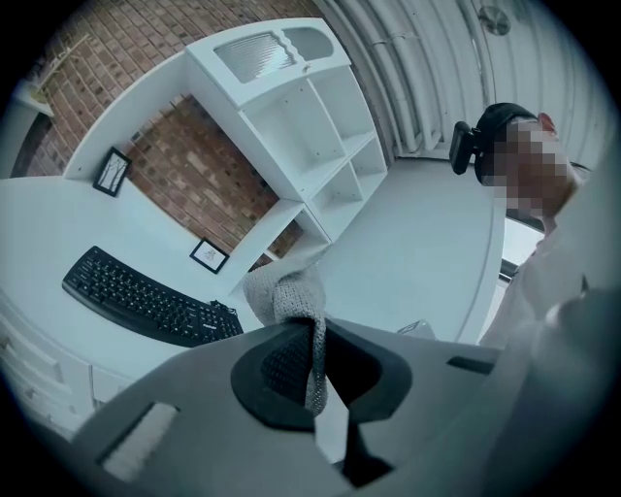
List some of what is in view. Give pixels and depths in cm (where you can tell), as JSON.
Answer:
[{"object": "keyboard", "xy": [146, 295]}, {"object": "cloth", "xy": [286, 295], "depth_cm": 9.7}]

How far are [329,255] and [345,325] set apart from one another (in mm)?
1094

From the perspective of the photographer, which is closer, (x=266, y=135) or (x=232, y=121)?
(x=232, y=121)

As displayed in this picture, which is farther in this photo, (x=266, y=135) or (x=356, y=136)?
(x=356, y=136)

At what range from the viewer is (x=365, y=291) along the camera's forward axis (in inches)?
34.78

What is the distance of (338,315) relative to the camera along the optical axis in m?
0.88

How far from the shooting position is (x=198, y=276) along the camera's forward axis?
1.609ft

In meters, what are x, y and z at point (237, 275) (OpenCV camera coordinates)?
(-0.301, 0.113, 0.547)

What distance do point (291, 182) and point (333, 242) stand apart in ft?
1.29

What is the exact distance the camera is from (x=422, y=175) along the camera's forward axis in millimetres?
1166

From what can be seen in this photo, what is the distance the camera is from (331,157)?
70.2cm

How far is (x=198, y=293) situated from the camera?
15.81 inches

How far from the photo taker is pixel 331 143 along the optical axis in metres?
0.62

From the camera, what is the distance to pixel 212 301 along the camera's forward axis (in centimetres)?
40.6

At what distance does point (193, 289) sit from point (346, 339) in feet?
1.73

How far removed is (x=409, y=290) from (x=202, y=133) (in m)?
1.35

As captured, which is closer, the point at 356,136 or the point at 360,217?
the point at 356,136

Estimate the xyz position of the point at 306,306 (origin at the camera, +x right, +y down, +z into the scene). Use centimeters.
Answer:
(-0.4, 4.0, 9.5)
